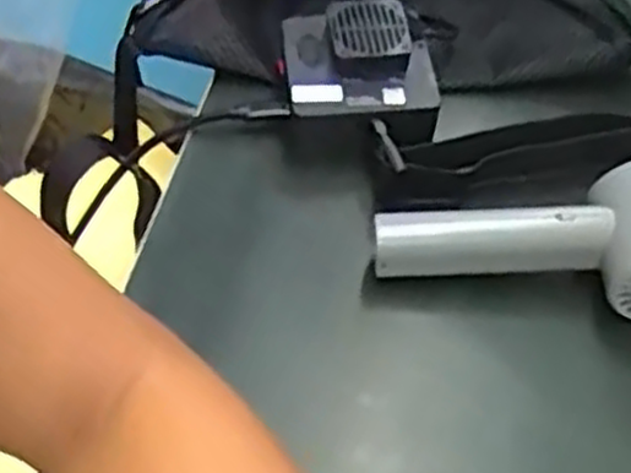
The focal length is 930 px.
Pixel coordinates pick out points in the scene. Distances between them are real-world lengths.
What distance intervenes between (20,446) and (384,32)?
0.280 meters

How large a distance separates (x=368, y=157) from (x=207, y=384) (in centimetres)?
17.7

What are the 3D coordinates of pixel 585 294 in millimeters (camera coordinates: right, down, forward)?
(128, 28, 441)

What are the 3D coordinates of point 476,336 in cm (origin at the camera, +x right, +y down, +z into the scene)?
(7.2, 4.5, 41.7)

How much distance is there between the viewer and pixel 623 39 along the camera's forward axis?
1.725ft

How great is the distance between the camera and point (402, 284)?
441 millimetres

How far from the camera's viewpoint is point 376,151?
47.1cm

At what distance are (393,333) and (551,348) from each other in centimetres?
7.1

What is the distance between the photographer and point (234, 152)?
19.58 inches

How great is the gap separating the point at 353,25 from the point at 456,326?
0.569 ft

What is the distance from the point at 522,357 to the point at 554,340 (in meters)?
0.019

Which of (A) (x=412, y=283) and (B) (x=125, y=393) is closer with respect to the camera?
(B) (x=125, y=393)

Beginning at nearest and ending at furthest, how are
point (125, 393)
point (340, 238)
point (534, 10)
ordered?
point (125, 393) → point (340, 238) → point (534, 10)

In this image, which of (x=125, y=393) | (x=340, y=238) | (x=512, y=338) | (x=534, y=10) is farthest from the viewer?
(x=534, y=10)

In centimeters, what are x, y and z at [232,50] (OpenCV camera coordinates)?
(-4.7, -10.5, 52.2)

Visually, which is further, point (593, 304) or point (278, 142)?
point (278, 142)

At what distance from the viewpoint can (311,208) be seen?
477 millimetres

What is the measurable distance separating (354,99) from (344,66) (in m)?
0.021

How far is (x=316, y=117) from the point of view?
481 millimetres

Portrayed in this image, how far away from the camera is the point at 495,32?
1.745 ft

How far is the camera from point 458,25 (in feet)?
1.789

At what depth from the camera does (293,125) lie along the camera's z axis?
0.487 metres

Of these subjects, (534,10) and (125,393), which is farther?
(534,10)
